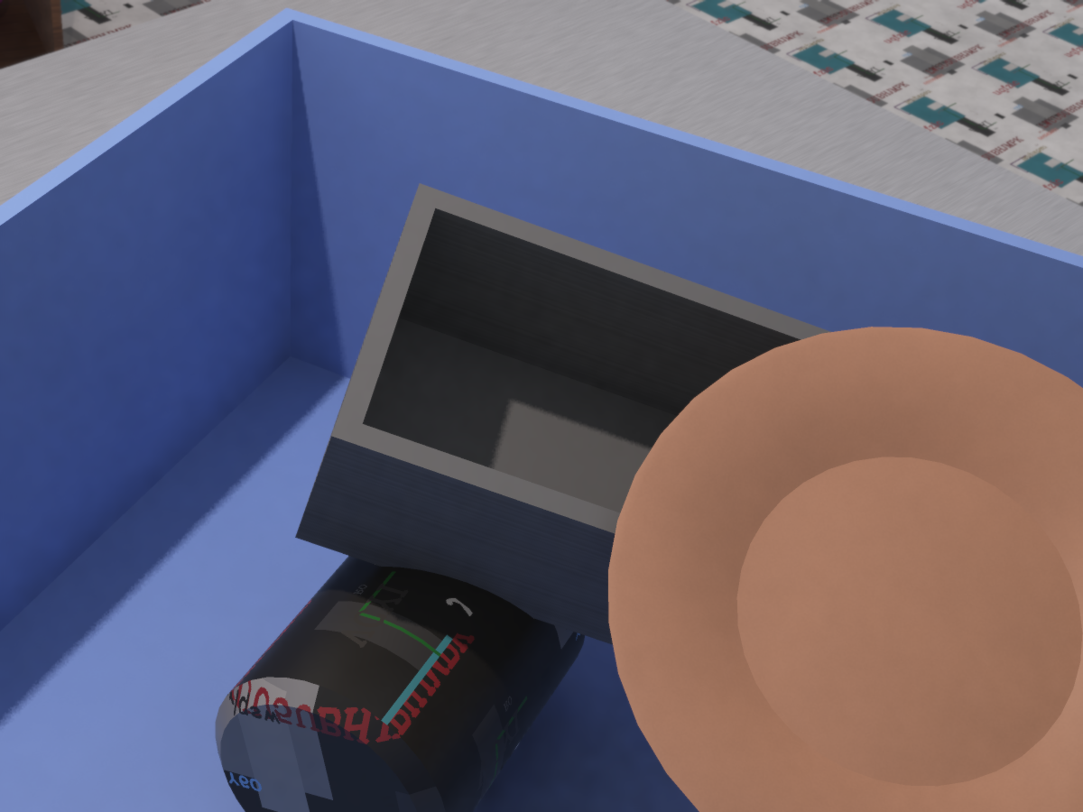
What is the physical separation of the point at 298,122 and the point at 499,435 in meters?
0.191

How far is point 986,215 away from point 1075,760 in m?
0.511

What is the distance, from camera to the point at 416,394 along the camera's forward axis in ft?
2.165

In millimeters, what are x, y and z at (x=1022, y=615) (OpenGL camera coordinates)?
(146, -64, -572)

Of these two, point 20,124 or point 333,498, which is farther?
point 20,124

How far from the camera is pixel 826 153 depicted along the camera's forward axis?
1.045m

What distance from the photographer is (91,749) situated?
26.00 inches

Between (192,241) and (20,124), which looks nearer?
(192,241)

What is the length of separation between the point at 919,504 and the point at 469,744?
160 millimetres

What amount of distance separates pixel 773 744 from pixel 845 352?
12.8cm

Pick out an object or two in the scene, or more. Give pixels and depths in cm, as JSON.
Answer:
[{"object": "bin", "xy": [520, 400], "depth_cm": 67.1}]

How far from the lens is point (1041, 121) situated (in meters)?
2.631

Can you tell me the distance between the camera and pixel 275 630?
2.343 feet

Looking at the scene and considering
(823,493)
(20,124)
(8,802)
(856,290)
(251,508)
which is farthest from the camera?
(20,124)

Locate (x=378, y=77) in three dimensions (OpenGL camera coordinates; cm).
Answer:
(-6.4, 13.0, -74.4)

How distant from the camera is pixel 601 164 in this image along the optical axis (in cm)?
72.0

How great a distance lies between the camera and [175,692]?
2.247ft

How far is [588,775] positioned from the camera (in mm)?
671
